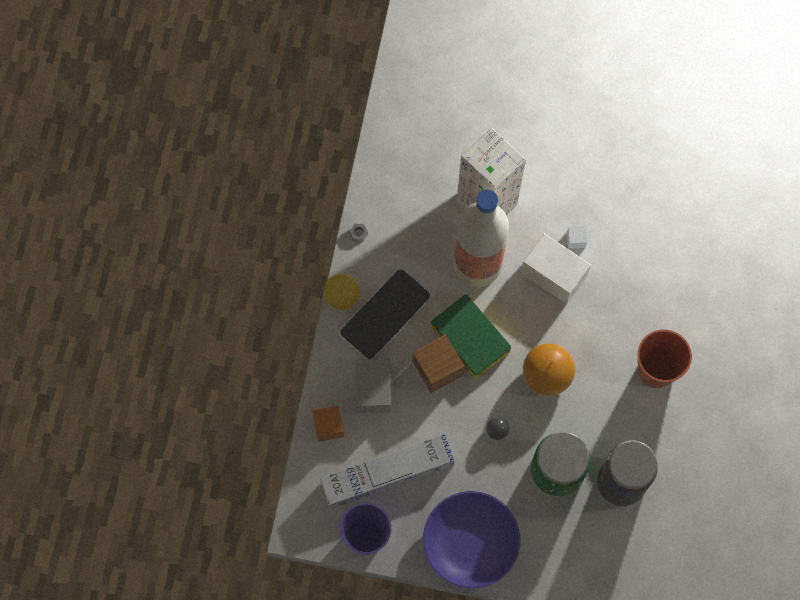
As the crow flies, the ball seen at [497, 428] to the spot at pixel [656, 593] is 34 centimeters.
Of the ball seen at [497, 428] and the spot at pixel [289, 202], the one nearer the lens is the ball seen at [497, 428].
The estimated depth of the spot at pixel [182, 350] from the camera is 345 centimeters.
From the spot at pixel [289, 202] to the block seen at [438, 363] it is 90 centimeters.
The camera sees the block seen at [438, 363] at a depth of 273 centimeters.
